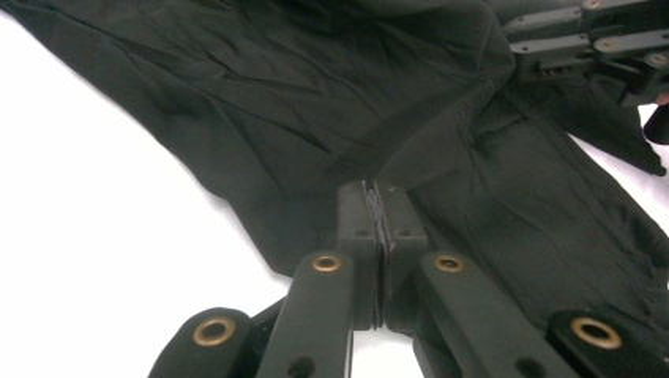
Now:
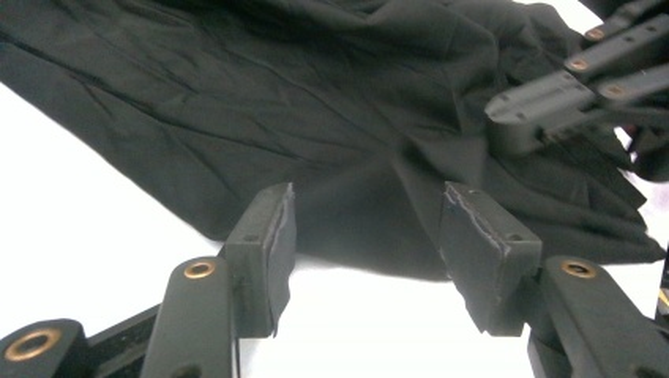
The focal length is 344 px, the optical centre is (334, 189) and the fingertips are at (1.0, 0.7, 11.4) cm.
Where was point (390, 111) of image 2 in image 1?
[424, 113]
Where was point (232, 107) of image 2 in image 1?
[271, 90]
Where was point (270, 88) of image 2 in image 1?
[308, 78]
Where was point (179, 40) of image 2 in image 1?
[220, 23]
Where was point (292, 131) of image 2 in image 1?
[328, 123]
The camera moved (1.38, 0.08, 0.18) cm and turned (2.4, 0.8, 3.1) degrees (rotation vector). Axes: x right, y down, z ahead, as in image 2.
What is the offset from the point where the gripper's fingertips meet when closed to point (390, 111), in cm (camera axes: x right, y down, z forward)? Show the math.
Match in image 1: (424, 113)
Lens distortion: small
Corrected for the turn = (424, 113) rotated by (-2.4, -0.8, -3.1) degrees = (414, 124)
Shift in x = 414 - 390 = 24 px
Pixels from centre = 414 - 334 = 80 px
Depth = (focal length * move right - pixels from centre * move ahead) / shift = (344 * 1.38 - 80 * 0.18) / 24 = (474.72 - 14.4) / 24 = 460.32 / 24 = 19.2 cm
Right of the camera = (x - centre x) * depth / focal length = (390 - 334) * 19.2 / 344 = 3.1 cm
Down from the camera = (y - centre y) * depth / focal length = (111 - 189) * 19.2 / 344 = -4.4 cm
From the fingertips = (right, down, depth) - fingertips = (3.1, -4.4, 19.2) - (1.0, 0.7, 11.4) = (2.1, -5.1, 7.8) cm
Is that point where the fingertips would close? no
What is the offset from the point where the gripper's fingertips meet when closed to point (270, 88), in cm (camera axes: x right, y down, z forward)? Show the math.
Match in image 1: (308, 78)
Lens distortion: small
Corrected for the turn = (308, 78) rotated by (-2.4, -0.8, -3.1) degrees = (298, 95)
Shift in x = 298 - 270 = 28 px
Pixels from centre = 298 - 334 = -36 px
Depth = (focal length * move right - pixels from centre * move ahead) / shift = (344 * 1.38 - (-36) * 0.18) / 28 = (474.72 - (-6.48)) / 28 = 481.2 / 28 = 17.2 cm
Right of the camera = (x - centre x) * depth / focal length = (270 - 334) * 17.2 / 344 = -3.2 cm
Down from the camera = (y - centre y) * depth / focal length = (88 - 189) * 17.2 / 344 = -5.0 cm
From the fingertips = (right, down, depth) - fingertips = (-3.2, -5.0, 17.2) - (1.0, 0.7, 11.4) = (-4.2, -5.7, 5.8) cm
Is that point where the fingertips would close? no
